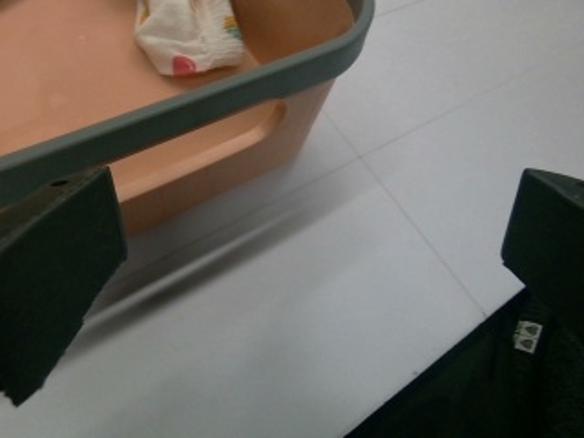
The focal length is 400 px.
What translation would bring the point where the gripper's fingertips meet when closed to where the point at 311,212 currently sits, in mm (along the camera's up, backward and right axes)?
(-1, -100, 7)

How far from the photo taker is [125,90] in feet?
0.71

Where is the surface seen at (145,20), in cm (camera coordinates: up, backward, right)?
(10.8, -21.3, -8.0)

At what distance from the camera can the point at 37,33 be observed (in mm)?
221

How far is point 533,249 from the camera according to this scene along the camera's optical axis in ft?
0.27

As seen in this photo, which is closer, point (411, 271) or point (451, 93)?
point (411, 271)

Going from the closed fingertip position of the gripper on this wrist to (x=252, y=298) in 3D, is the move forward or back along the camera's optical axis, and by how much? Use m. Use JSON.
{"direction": "forward", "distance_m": 0.076}

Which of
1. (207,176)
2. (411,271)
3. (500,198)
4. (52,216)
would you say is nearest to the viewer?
(52,216)

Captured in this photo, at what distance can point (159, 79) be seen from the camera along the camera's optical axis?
222 mm

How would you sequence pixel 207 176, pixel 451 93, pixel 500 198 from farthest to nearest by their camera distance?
pixel 451 93 > pixel 500 198 > pixel 207 176

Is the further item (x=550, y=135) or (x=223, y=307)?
(x=550, y=135)

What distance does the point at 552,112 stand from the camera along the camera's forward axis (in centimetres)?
27.5

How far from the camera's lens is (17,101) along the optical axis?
0.660ft

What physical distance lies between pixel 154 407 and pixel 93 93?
0.530 feet

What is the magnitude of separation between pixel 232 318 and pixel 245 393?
0.105 feet

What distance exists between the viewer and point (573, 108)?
281mm

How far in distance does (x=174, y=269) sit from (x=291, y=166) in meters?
0.08

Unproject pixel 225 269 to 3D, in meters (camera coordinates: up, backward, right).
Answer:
(-0.024, -0.187, -0.032)

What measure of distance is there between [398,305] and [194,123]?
132mm

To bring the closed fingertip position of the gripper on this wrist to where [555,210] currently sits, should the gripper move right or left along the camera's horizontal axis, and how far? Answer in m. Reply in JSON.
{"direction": "right", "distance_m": 0.048}

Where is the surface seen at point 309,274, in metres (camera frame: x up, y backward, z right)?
(-0.027, -0.193, 0.008)

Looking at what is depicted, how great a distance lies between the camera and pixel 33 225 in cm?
6.2

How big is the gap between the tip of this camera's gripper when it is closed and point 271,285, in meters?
0.09

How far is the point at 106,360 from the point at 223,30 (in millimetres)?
174

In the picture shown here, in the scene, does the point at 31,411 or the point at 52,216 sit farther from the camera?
the point at 31,411

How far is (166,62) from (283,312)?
14.5 centimetres

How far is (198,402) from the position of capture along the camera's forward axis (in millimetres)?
161
